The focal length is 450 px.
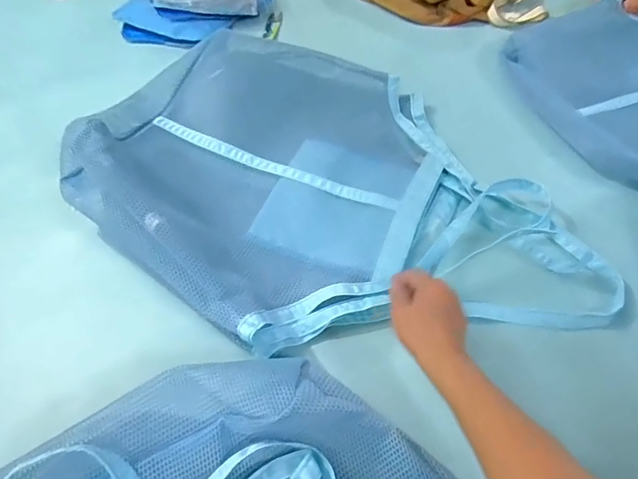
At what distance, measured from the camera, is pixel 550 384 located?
1.573 feet

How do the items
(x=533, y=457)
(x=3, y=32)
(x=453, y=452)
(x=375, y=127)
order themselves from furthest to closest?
1. (x=3, y=32)
2. (x=375, y=127)
3. (x=453, y=452)
4. (x=533, y=457)

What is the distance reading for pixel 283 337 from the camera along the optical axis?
19.51 inches

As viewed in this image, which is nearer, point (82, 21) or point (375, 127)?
point (375, 127)

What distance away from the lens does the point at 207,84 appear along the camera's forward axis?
687 mm

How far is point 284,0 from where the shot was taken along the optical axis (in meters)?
0.937

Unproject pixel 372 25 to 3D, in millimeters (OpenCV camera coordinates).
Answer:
(106, -415, 876)

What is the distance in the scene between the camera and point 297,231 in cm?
58.7

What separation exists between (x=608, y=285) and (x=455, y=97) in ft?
1.275

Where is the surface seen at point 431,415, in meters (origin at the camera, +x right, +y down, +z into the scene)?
(0.117, 0.182, 0.461)

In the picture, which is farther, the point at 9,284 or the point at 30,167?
the point at 30,167

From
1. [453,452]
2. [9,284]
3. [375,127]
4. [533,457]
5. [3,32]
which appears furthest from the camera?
[3,32]

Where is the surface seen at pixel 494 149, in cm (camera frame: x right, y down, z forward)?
(28.4, -14.4, 70.9)

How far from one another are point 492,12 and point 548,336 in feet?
2.118

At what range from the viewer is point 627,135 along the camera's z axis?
0.673m

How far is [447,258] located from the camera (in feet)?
1.830

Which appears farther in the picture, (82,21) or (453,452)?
(82,21)

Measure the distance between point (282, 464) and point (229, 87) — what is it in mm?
525

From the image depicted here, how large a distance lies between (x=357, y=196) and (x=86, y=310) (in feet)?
1.156

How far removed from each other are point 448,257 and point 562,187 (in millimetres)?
232

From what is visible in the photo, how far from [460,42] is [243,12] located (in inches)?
16.06

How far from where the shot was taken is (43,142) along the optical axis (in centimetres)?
70.3

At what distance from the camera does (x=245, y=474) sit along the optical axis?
404 millimetres
